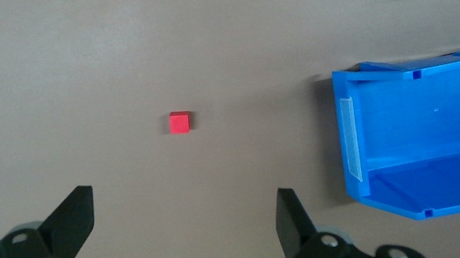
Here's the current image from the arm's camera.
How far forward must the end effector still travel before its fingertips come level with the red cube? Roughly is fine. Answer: ~407 millimeters
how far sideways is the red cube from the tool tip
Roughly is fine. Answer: 36 millimeters to the left
